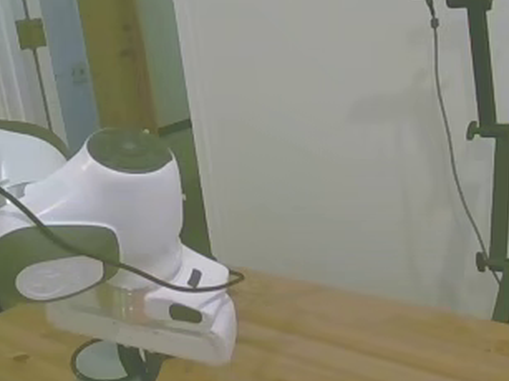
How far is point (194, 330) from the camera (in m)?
0.646
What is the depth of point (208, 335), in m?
0.641
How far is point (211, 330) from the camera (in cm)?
62.4
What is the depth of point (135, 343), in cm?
67.9
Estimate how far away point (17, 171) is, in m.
0.553
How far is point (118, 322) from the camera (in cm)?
66.3
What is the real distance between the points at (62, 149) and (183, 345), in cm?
23.0
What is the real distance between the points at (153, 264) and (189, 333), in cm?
10.9
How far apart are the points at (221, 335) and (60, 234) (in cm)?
20.0
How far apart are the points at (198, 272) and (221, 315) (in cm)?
4.8
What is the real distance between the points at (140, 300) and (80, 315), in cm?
10.9
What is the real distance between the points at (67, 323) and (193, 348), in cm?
13.8
